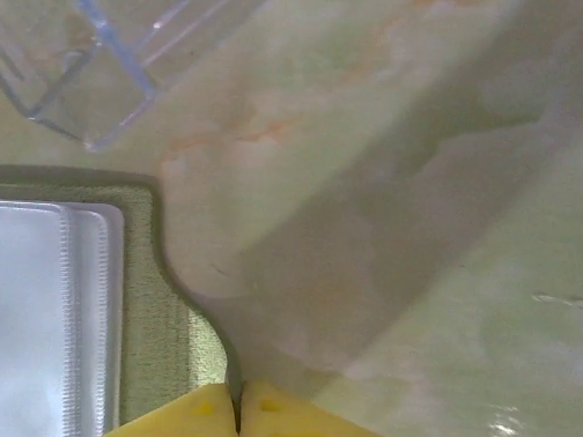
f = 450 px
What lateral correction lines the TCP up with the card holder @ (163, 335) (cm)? Left by 1.8 centimeters
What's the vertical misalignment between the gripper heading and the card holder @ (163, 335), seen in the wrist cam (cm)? Up by 0.1 centimeters
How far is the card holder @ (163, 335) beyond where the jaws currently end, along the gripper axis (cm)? 2.2 centimeters
